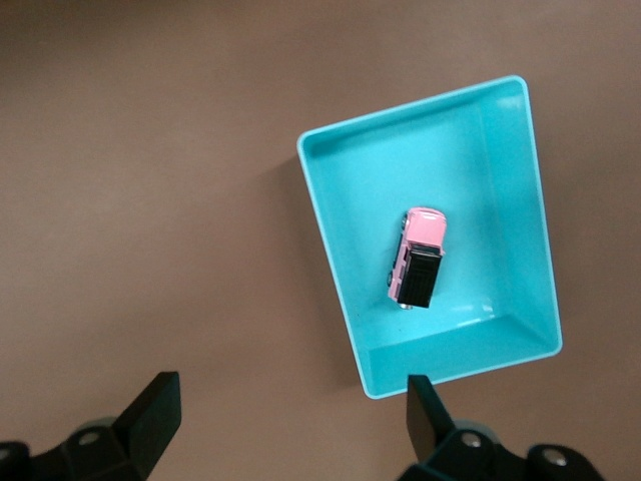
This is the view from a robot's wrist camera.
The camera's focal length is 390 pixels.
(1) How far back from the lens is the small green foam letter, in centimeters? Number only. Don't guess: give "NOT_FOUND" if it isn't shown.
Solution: NOT_FOUND
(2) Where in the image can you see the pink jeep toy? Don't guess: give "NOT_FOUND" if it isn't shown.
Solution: column 418, row 259
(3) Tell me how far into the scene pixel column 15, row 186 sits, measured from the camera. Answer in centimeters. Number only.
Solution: 51
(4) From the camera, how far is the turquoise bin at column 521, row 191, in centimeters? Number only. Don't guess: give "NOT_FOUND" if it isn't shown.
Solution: 43
